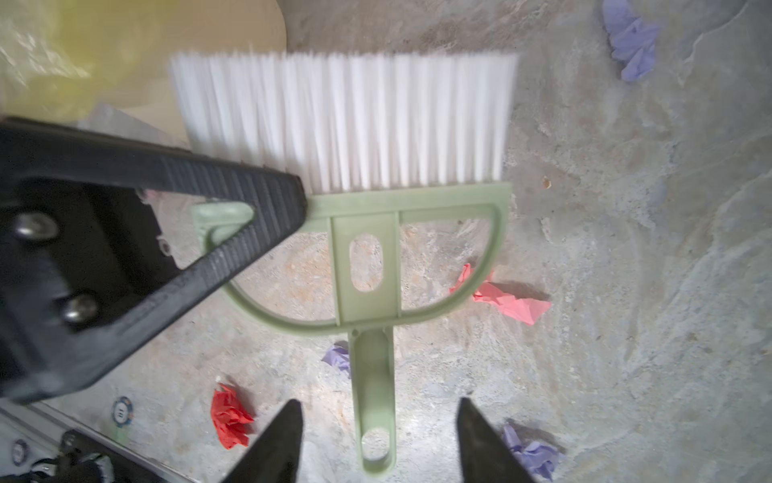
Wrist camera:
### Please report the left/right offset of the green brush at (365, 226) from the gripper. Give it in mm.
From here, 1 millimeter left.

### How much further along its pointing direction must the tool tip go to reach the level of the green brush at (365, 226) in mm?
Roughly 25 millimeters.

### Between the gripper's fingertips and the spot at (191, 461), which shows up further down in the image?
The spot at (191, 461) is further down in the image.

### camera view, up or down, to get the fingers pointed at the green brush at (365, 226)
Up, toward the green brush at (365, 226).

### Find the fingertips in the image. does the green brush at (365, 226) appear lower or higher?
In the image, the green brush at (365, 226) appears higher than the fingertips.

